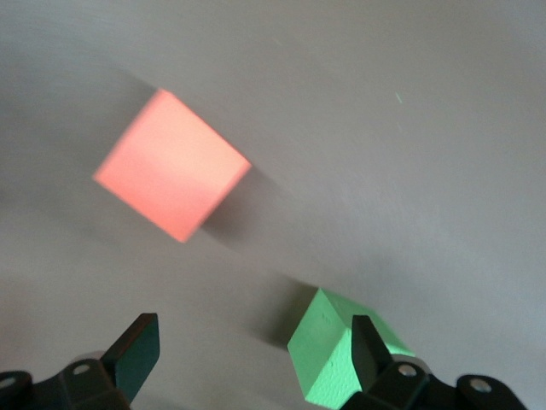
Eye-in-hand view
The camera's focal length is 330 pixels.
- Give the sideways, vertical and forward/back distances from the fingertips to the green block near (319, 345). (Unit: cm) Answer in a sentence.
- Reaching the green block near (319, 345) means the fingers travel 4.1 centimetres to the right, 4.2 centimetres down and 6.8 centimetres forward.
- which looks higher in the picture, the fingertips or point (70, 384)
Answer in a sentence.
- The fingertips are higher in the picture.
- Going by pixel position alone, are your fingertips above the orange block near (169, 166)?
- No.
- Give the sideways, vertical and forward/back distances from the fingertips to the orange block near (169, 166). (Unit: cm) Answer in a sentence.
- Reaching the orange block near (169, 166) means the fingers travel 4.8 centimetres to the left, 8.3 centimetres up and 2.3 centimetres forward.
